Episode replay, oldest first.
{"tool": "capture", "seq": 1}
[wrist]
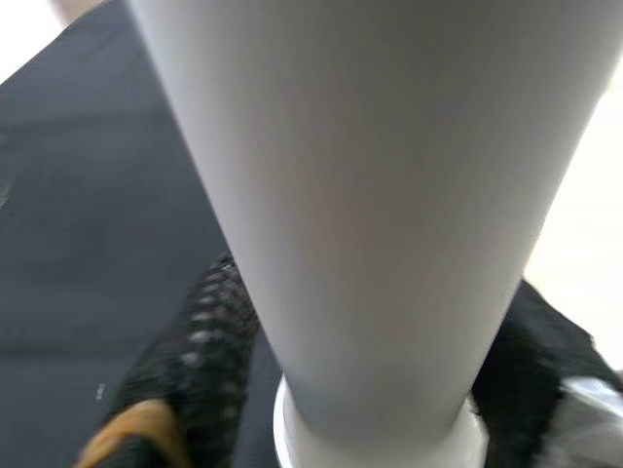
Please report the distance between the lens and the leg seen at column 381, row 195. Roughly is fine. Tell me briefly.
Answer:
Estimated at 2 inches.
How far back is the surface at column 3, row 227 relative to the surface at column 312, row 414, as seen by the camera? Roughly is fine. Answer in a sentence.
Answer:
The surface at column 3, row 227 is farther by 7 inches.
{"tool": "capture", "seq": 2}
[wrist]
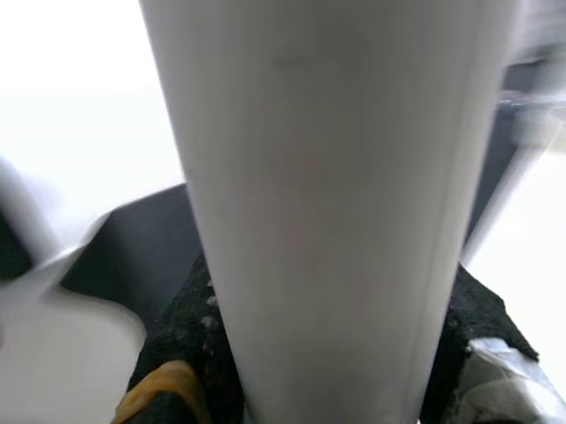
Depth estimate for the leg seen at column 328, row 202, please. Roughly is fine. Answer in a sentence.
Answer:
That's 2 inches.
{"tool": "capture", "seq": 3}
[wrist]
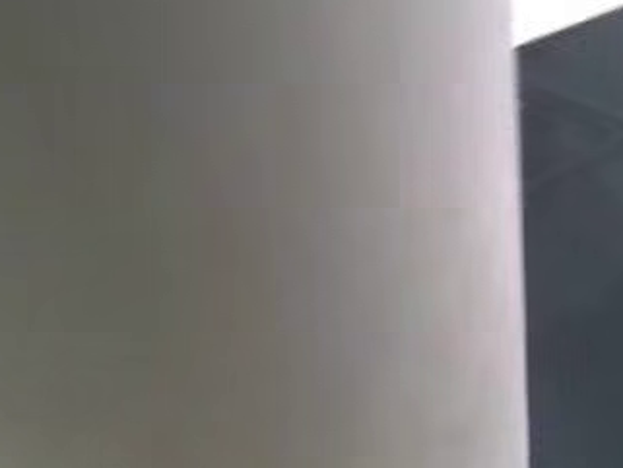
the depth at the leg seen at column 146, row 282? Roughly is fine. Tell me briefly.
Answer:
Approximately 2 inches.
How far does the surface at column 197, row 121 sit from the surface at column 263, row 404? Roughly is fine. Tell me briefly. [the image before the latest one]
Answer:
Looks like 2 inches.
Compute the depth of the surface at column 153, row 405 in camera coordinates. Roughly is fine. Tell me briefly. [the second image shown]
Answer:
Roughly 2 inches.
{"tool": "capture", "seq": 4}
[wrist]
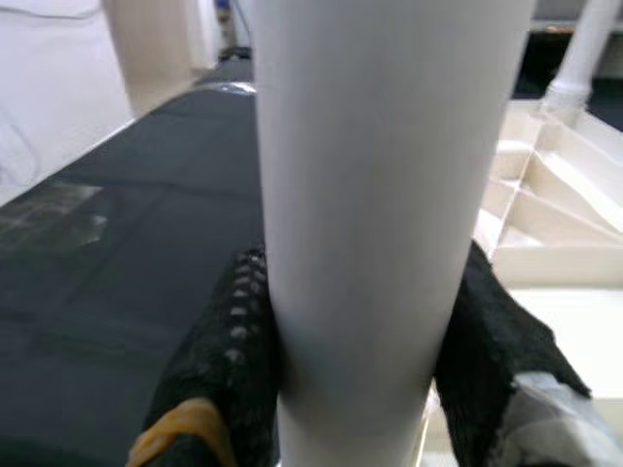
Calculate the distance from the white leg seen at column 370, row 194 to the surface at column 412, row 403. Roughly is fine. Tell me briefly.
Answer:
Somewhere around 2 inches.
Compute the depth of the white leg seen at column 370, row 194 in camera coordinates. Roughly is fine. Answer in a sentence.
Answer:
That's 2 inches.
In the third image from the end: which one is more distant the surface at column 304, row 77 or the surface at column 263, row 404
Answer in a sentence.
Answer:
The more distant is the surface at column 263, row 404.
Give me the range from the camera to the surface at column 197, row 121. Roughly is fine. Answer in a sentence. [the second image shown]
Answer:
I'd say 2 inches.
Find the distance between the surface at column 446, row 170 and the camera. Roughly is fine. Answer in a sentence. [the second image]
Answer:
I'd estimate 2 inches.
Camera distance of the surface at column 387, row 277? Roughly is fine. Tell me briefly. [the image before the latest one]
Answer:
Estimated at 2 inches.
